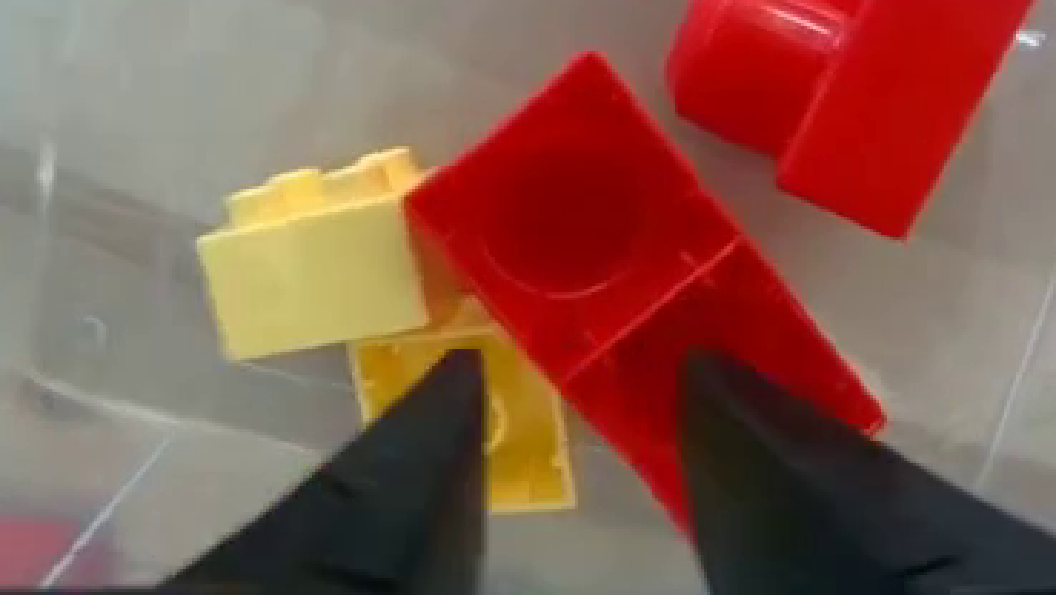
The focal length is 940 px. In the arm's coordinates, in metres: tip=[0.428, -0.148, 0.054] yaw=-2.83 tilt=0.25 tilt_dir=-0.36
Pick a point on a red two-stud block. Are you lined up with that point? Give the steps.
Red two-stud block: at (582, 230)
Going straight down, the gripper lands at: (610, 375)
Offset right in the picture: about -0.005 m
Offset up in the picture: about 0.017 m
Picture right, in the arm's axes = (cos(yaw), sin(yaw)) = (cos(-2.83), sin(-2.83)) = (-0.952, -0.307)
Picture up, in the arm's axes = (-sin(yaw), cos(yaw)) = (0.307, -0.952)
Move = offset right * picture right + offset up * picture up = -0.005 * (-0.952, -0.307) + 0.017 * (0.307, -0.952) = (0.010, -0.015) m
Target = tip + move = (0.428, -0.148) + (0.010, -0.015) = (0.438, -0.163) m
Length of the move = sqrt(0.010^2 + (-0.015)^2) = 0.018 m
Lined up (within 0.02 m)? 0.018 < 0.02, so yes
